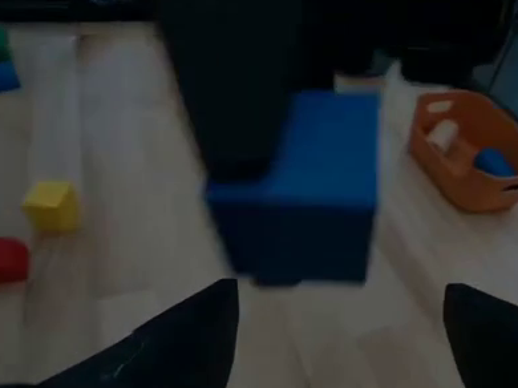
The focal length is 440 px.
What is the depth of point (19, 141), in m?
0.438
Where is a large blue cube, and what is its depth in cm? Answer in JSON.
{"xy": [294, 215], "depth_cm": 7.5}
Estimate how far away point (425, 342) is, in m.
0.349
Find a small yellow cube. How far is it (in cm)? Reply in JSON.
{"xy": [52, 206], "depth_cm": 34.8}
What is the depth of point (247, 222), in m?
0.077
